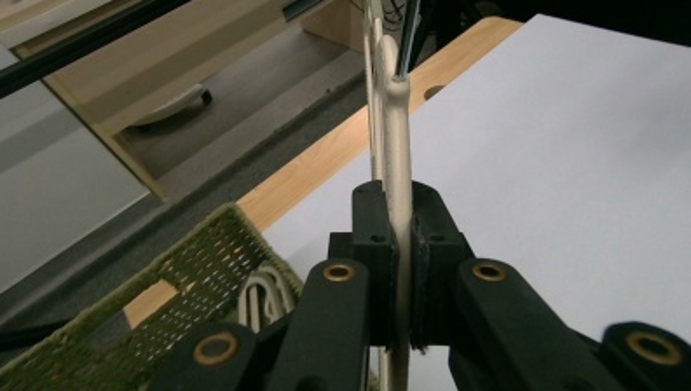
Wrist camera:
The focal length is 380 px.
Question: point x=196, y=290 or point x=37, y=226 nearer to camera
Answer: point x=196, y=290

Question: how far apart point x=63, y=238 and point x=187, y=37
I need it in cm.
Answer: 82.1

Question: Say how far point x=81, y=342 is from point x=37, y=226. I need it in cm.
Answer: 121.8

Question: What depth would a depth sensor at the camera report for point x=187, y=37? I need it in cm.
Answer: 129.4

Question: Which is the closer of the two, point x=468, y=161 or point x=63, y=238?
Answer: point x=468, y=161

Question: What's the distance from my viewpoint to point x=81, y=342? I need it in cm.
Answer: 33.0

